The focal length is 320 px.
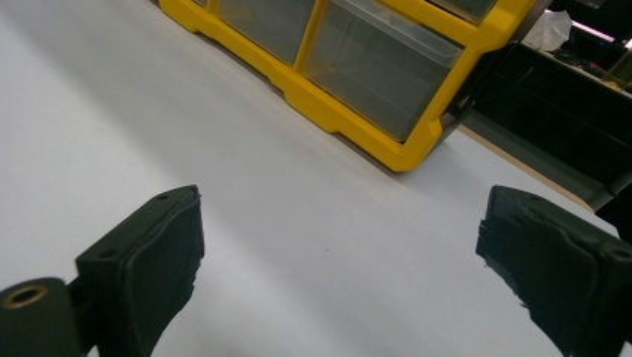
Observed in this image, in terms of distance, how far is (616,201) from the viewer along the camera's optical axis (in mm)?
1314

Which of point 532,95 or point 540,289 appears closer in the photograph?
point 540,289

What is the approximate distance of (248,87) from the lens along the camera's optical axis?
29.0 cm

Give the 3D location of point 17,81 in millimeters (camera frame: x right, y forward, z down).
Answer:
(-179, 194, -60)

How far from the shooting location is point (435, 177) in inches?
11.37

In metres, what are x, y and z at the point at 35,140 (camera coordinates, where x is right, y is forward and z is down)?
(-0.145, 0.166, -0.020)

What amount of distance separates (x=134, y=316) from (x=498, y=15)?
0.224m

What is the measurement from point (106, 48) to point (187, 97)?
0.270 feet

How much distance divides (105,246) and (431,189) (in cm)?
25.0

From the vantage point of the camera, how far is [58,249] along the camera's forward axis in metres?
0.131

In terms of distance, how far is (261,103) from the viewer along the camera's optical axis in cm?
27.7

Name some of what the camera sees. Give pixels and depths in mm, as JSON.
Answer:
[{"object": "dark bench", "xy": [567, 97], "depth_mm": 1271}]

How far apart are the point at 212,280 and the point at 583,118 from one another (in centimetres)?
160.5

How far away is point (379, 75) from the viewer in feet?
0.806

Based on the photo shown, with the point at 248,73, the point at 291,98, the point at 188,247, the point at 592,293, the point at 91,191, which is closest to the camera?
the point at 592,293

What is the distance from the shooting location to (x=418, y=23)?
0.710 feet

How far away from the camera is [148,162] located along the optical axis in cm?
18.2

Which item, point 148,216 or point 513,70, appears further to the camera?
point 513,70
